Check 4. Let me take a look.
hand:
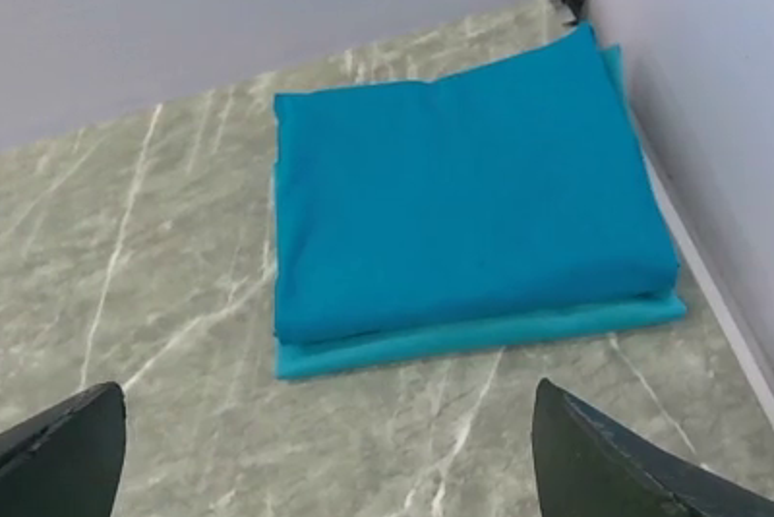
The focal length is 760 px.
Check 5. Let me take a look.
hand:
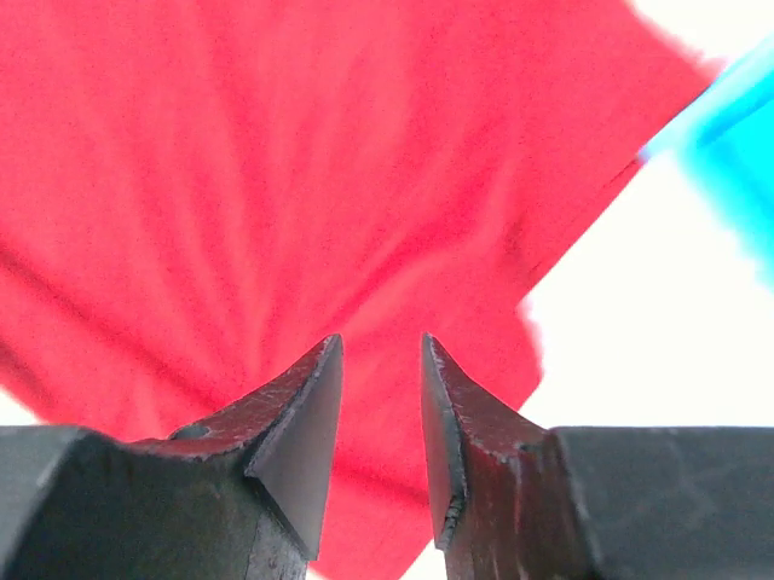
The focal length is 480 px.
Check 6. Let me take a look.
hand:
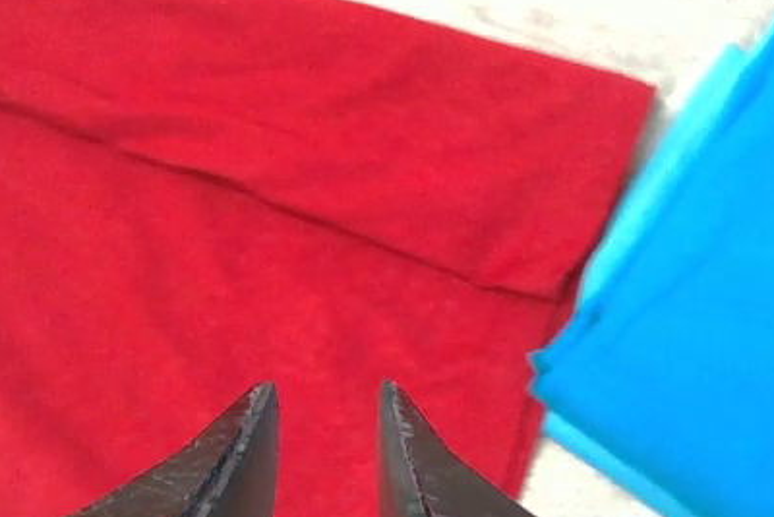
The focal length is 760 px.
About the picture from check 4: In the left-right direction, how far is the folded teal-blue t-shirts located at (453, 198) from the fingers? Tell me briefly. Just about 0.066 m to the right.
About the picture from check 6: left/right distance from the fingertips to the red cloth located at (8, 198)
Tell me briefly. Around 0.147 m to the left.
